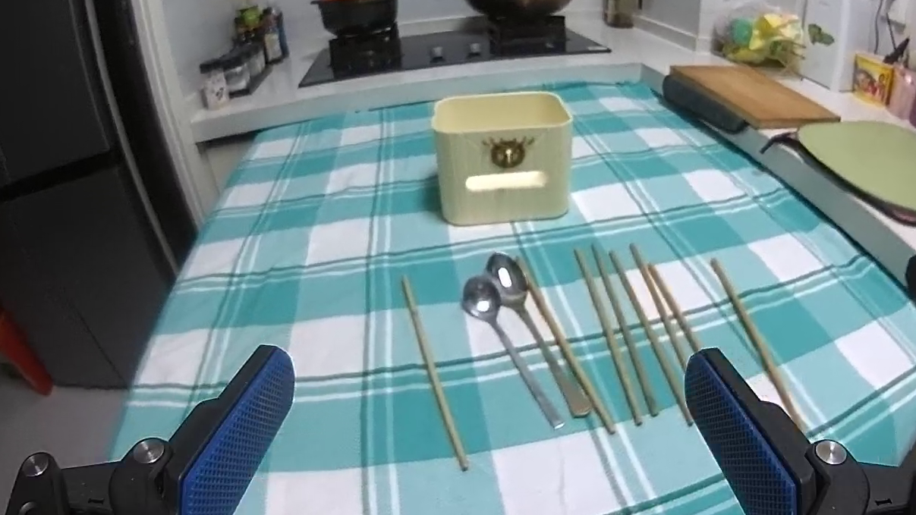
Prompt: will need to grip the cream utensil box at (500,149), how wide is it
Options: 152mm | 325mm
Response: 152mm

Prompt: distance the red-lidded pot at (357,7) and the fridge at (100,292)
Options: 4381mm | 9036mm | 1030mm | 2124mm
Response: 1030mm

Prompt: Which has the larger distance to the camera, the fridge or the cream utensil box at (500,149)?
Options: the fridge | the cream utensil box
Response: the fridge

